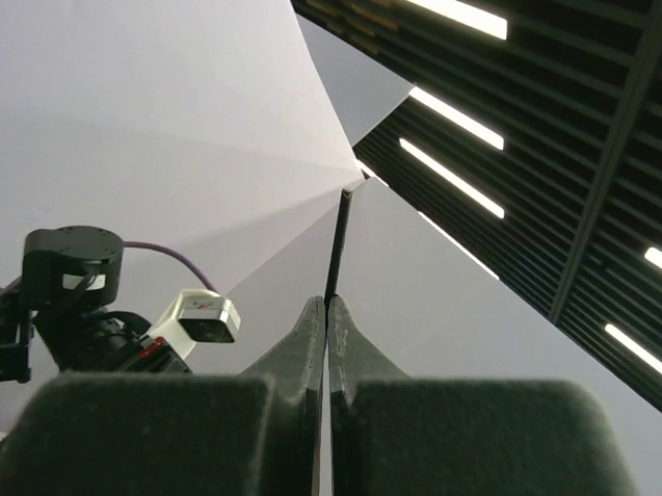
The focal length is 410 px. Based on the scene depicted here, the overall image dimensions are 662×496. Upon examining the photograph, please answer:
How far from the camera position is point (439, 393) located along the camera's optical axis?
33 mm

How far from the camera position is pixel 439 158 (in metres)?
3.347

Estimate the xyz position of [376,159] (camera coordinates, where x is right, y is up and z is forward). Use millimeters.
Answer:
(464, 899, 4167)

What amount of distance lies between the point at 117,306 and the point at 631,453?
0.946 meters

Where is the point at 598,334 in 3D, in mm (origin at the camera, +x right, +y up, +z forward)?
(1935, -625, 2919)

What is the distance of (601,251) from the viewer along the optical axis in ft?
7.799

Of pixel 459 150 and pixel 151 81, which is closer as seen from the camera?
pixel 151 81

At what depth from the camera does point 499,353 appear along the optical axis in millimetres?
742

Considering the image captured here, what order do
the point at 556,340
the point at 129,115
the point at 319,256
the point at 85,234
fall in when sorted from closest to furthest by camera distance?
1. the point at 85,234
2. the point at 129,115
3. the point at 556,340
4. the point at 319,256

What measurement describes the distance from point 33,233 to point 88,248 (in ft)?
0.137

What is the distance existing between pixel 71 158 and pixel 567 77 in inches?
84.34

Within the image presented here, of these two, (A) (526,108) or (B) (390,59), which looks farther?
(B) (390,59)

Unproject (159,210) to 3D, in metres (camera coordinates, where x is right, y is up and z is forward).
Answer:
(-0.321, 0.070, 0.762)

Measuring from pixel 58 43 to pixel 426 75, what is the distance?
9.086 ft

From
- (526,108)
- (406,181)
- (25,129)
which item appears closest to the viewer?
(25,129)

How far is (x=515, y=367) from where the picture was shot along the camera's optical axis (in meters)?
0.722

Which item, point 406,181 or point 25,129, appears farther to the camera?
point 406,181

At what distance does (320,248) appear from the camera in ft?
3.174

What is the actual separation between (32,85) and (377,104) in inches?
30.36

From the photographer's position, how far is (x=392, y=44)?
10.017ft

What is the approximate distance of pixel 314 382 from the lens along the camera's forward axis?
2.93 inches

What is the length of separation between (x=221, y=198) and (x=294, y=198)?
6.89 inches

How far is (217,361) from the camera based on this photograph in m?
0.914
